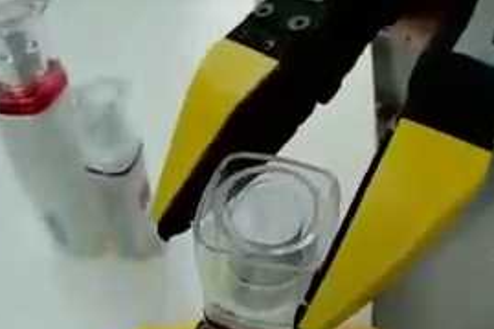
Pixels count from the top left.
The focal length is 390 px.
(1) Ignore everything else; how wide is the small white bottle at <114, 151>?
Solution: 2.9 cm
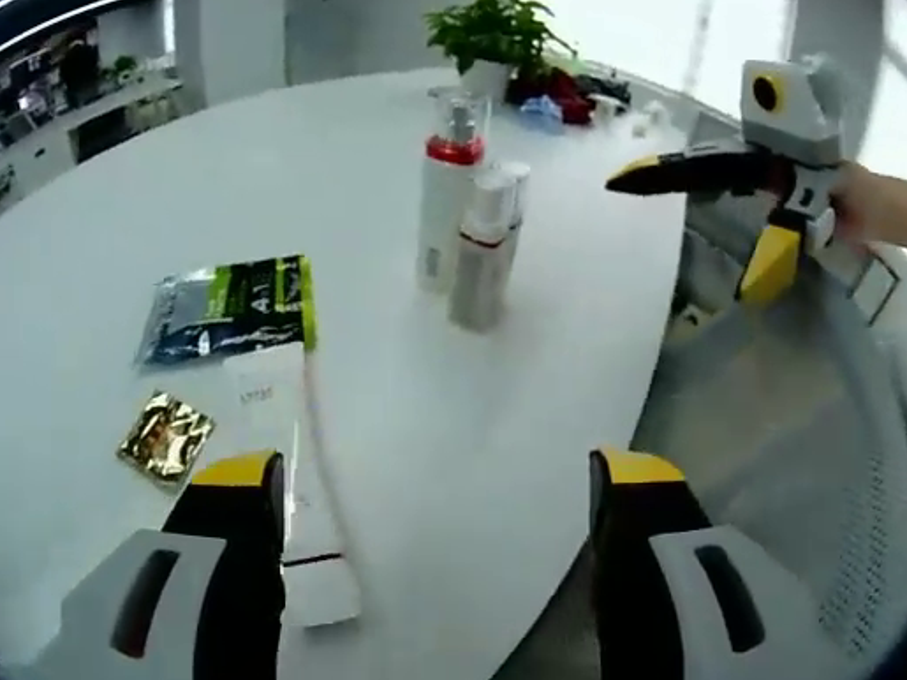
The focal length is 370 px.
(2) Ignore everything else; how wide is the smaller white bottle at <481, 254>?
Solution: 3.1 cm
